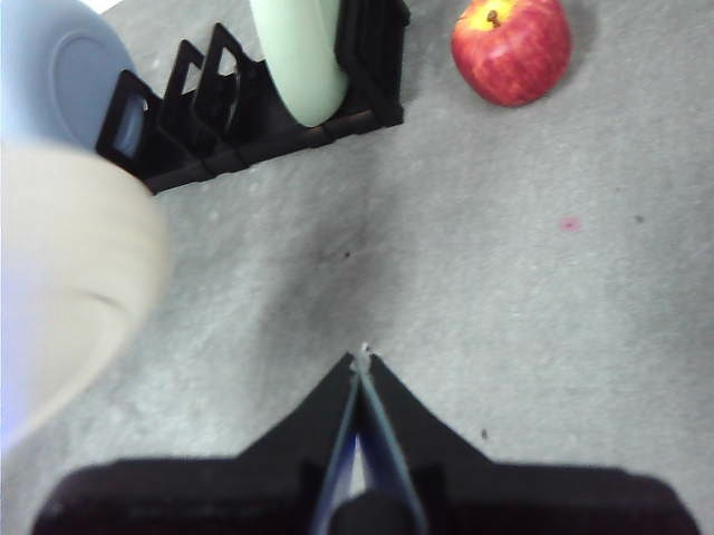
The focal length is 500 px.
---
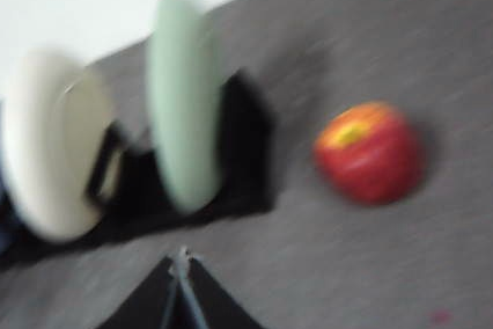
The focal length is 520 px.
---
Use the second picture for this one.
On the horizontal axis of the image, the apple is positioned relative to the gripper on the right.
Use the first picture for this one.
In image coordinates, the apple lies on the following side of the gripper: right.
